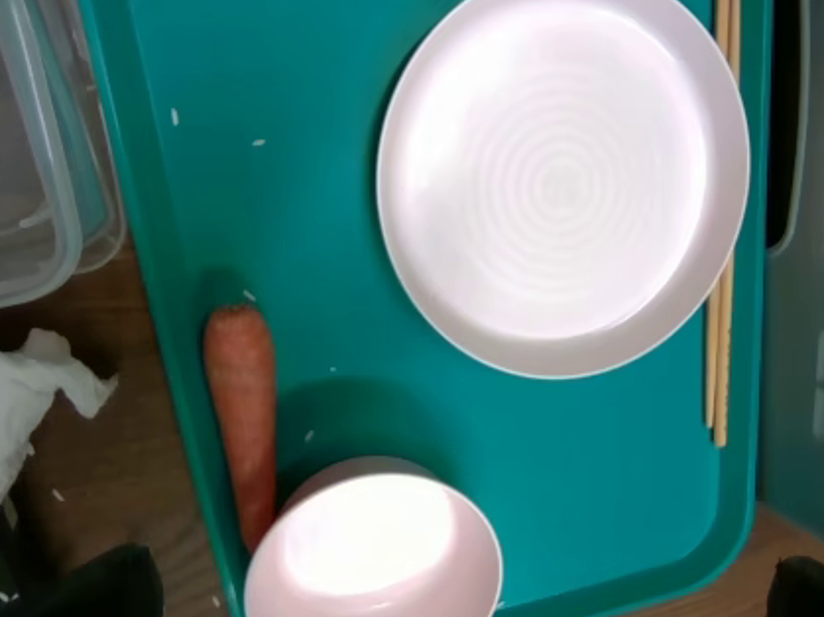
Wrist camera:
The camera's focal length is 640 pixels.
For it to be horizontally centred in the picture, the orange carrot would have to travel to the right.
To reach the bowl @ (x=374, y=578), the orange carrot would have to move horizontally in the image, toward the right.
